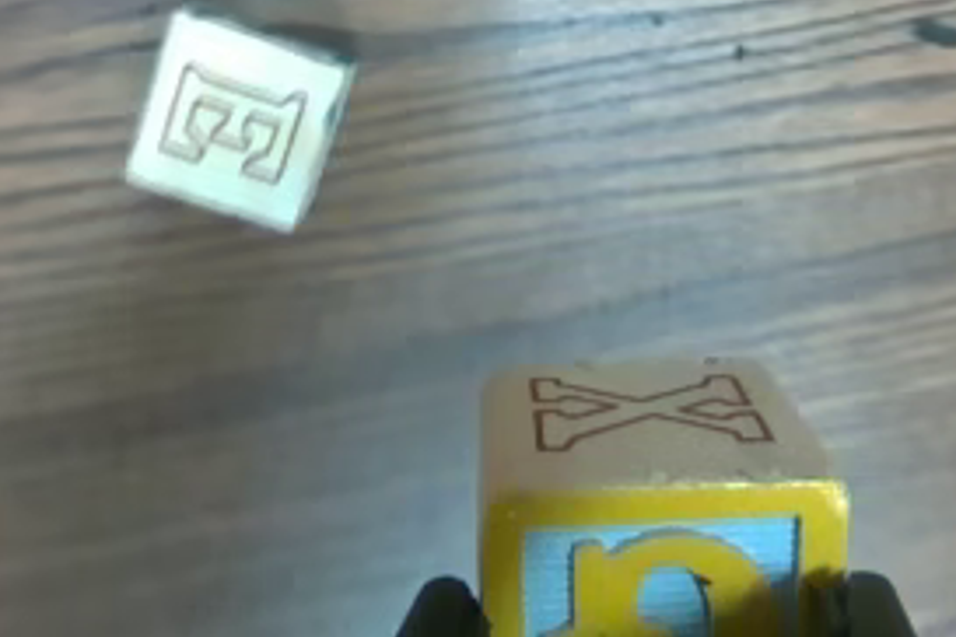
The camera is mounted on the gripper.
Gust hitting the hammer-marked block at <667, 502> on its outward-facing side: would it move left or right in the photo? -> Left
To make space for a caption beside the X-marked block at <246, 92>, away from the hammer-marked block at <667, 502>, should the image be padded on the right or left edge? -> Left
